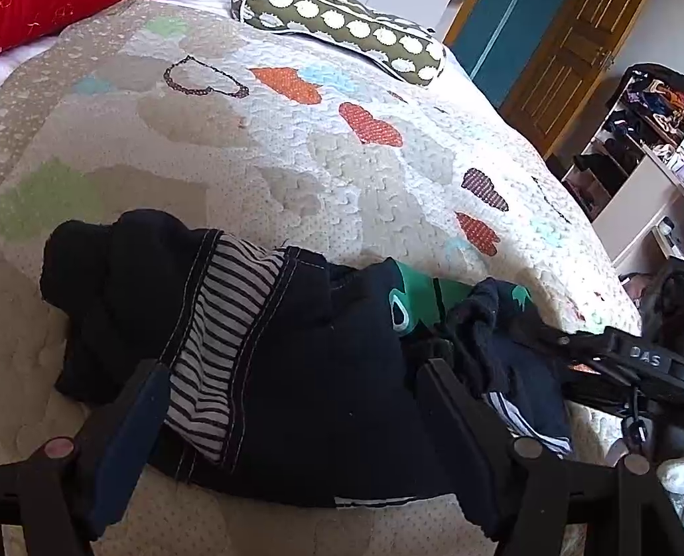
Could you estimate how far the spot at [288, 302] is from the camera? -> Looking through the camera, the spot at [288, 302] is about 21.6cm away.
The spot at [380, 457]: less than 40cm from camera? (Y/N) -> Y
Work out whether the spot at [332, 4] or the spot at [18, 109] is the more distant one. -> Of the spot at [332, 4] and the spot at [18, 109], the one with the larger depth is the spot at [332, 4].
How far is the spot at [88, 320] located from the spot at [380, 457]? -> Straight-line distance, the spot at [88, 320] to the spot at [380, 457]: 15.4cm.
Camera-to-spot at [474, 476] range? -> In this image, the depth of the spot at [474, 476] is roughly 7.9cm.
